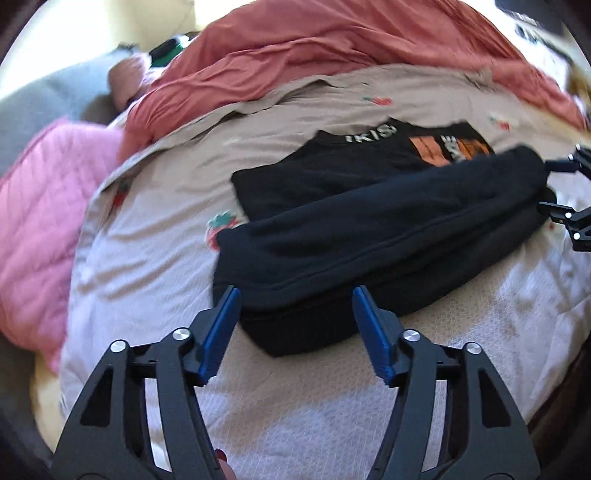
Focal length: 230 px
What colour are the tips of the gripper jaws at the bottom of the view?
The tips of the gripper jaws are blue.

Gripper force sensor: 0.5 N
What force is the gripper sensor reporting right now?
0.5 N

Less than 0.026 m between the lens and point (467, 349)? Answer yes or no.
No.

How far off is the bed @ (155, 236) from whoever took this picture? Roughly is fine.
About 0.28 m.

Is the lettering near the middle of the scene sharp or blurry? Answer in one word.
Sharp

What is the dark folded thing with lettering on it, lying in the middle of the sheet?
A folded shirt

